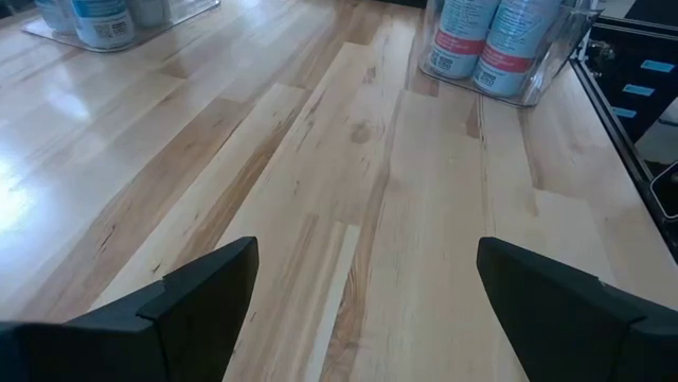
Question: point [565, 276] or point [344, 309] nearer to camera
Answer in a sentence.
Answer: That would be point [565, 276].

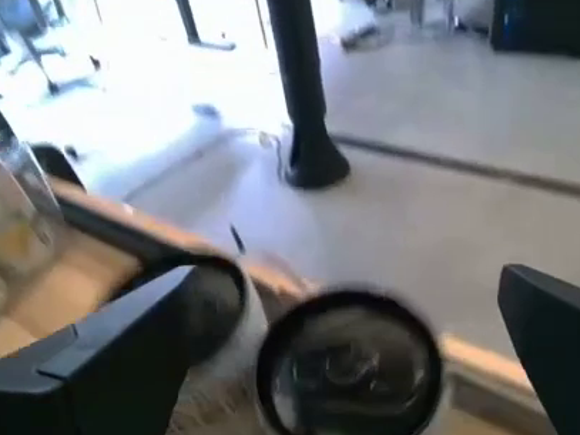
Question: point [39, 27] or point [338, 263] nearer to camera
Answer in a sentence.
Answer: That would be point [338, 263].

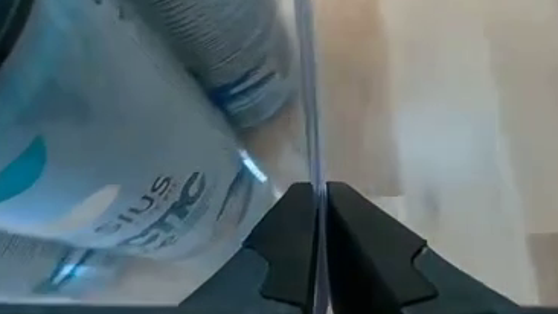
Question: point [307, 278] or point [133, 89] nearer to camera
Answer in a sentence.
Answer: That would be point [307, 278].

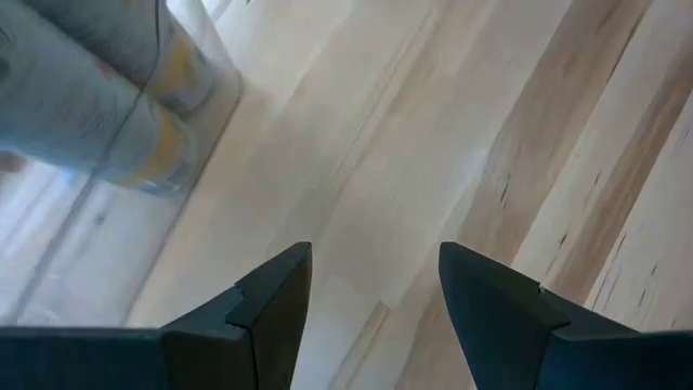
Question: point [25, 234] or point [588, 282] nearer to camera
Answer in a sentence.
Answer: That would be point [588, 282].

